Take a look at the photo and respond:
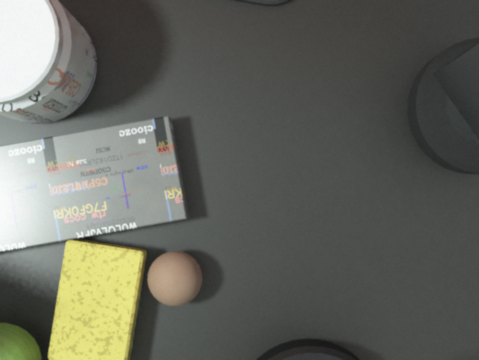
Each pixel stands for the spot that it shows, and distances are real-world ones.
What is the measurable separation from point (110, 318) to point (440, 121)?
27.6 cm

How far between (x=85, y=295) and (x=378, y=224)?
22.4 centimetres

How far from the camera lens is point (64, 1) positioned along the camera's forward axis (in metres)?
0.559

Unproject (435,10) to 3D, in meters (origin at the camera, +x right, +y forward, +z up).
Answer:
(0.150, 0.559, 0.129)

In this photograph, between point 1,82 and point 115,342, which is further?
point 115,342

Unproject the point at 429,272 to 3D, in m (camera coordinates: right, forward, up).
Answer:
(0.145, 0.555, -0.070)

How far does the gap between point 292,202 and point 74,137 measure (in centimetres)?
16.9

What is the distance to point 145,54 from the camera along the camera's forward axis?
558mm

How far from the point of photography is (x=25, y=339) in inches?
20.44

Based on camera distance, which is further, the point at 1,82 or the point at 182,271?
the point at 182,271

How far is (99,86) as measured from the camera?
21.95 inches

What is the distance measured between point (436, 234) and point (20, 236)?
310 mm

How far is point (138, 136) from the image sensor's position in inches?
20.89

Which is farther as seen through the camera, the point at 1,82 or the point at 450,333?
the point at 450,333

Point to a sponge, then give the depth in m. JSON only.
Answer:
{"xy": [97, 301], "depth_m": 0.526}

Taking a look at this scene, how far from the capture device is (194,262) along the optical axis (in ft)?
1.737

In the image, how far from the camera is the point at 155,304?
55.4 cm

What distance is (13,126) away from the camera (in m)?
0.557
